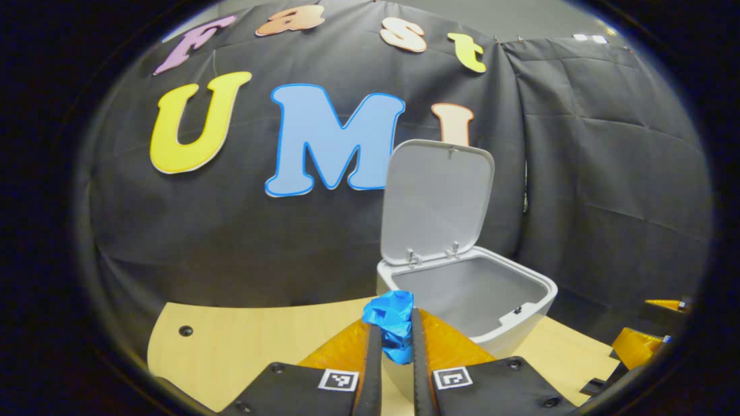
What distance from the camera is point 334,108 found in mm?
488

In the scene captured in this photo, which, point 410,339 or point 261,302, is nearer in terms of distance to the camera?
point 410,339

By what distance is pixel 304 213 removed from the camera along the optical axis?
523 mm

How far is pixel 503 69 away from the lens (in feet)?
2.184

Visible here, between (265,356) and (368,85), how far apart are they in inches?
32.73

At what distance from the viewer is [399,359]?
0.273 feet

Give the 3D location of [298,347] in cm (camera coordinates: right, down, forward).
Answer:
(-18.6, 37.9, 40.2)

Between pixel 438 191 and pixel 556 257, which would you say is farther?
pixel 556 257

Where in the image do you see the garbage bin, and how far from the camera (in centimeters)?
[501, 333], 14.3 centimeters

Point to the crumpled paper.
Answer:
(390, 324)

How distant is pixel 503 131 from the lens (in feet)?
2.383

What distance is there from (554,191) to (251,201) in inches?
41.18

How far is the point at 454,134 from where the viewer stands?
654 millimetres

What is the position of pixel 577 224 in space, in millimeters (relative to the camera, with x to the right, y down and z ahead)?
(775, 65, 530)

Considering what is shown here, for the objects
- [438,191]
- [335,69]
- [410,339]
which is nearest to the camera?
[410,339]

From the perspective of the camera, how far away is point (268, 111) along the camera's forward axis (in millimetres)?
426

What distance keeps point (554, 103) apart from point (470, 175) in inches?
32.67

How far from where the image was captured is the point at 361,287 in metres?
0.642

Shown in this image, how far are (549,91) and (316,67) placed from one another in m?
0.987
